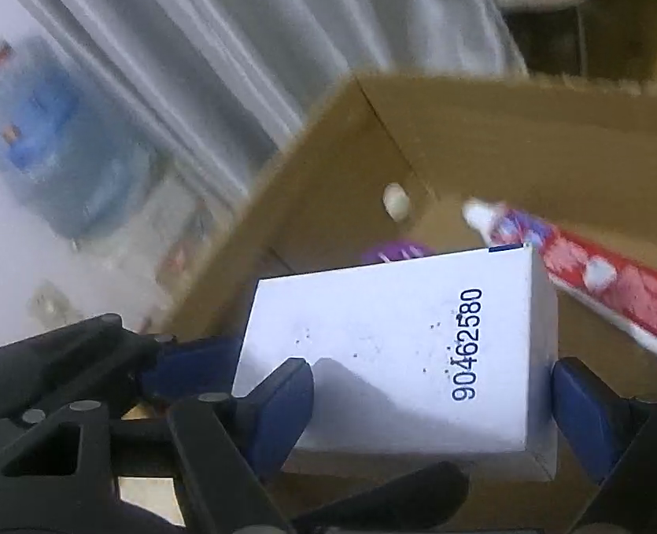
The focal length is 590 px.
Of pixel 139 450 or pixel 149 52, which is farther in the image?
pixel 149 52

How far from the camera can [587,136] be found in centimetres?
24.2

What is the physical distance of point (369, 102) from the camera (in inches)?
12.64

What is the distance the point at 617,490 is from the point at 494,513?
0.202 m

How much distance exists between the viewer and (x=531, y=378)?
0.394ft

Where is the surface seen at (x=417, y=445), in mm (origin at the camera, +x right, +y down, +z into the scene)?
(18, 39, 123)

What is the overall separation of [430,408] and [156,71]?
2.064 feet

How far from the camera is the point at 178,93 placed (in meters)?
0.680

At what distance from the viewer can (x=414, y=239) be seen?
358mm

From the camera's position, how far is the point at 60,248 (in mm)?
1125

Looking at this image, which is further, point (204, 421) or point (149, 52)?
point (149, 52)

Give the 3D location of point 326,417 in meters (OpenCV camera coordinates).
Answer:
(-0.001, 0.036, 0.139)

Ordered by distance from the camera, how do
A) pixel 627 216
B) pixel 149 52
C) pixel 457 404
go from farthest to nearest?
pixel 149 52 > pixel 627 216 > pixel 457 404

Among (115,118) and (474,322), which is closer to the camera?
(474,322)

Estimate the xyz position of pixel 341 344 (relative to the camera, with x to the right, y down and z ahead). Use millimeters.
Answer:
(3, 19, 147)

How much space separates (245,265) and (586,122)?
173 millimetres

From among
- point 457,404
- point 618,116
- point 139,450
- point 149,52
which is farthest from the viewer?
point 149,52

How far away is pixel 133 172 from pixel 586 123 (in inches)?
35.88

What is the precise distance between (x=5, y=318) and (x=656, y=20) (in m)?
1.497

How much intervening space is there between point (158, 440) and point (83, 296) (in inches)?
48.13

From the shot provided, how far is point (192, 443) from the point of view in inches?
3.21

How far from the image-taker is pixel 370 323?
0.475 feet

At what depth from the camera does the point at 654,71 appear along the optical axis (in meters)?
0.996
